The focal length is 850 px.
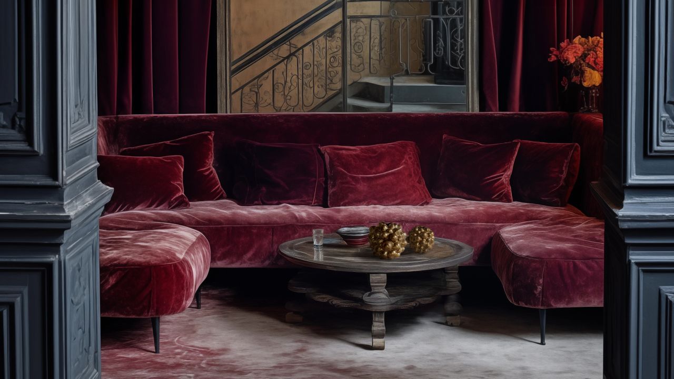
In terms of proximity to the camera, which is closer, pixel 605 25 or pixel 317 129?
pixel 605 25

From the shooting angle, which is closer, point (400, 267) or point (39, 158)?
point (39, 158)

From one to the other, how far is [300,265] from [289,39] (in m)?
3.60

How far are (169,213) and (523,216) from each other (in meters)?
1.81

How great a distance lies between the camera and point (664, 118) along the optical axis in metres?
2.07

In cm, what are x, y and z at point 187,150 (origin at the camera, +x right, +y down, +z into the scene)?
(-83, -22, 473)

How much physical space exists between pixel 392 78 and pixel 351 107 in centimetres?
36

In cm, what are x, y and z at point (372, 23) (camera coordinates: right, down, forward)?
(25, -118, 600)

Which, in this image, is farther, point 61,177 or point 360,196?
point 360,196

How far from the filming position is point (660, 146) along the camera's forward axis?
6.79ft

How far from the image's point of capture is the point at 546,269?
356 cm

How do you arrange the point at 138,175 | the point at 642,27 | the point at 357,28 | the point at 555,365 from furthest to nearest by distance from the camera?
the point at 357,28, the point at 138,175, the point at 555,365, the point at 642,27

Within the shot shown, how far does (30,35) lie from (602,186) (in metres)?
1.55

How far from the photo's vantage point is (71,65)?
84.4 inches

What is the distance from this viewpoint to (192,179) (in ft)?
15.5

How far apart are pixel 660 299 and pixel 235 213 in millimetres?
2586

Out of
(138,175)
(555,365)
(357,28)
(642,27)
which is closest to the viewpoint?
(642,27)

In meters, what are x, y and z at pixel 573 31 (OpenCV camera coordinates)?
(1.46, -0.97, 5.21)

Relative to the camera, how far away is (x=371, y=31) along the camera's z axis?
5.95m

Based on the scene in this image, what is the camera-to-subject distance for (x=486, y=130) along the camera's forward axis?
196 inches

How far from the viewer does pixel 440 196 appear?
15.9 feet

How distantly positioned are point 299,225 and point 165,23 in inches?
68.6

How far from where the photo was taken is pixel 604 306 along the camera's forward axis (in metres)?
2.39
